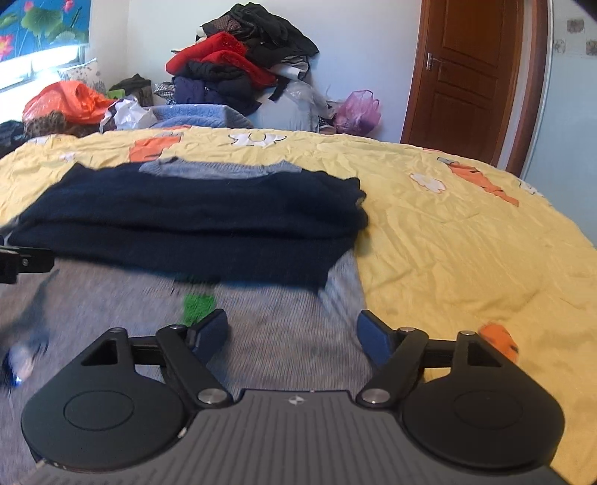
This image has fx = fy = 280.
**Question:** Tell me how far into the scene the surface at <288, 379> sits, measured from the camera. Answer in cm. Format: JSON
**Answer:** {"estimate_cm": 12.5}

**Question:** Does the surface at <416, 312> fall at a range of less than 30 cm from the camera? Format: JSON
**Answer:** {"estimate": true}

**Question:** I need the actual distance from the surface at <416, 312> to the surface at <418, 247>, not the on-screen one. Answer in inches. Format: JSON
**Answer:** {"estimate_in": 3.1}

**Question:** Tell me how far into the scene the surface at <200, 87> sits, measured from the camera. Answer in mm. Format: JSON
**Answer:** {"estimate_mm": 1260}

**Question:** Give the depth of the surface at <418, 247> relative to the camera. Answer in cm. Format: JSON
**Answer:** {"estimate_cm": 22.9}

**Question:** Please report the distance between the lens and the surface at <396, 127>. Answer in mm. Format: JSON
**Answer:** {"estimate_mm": 1920}

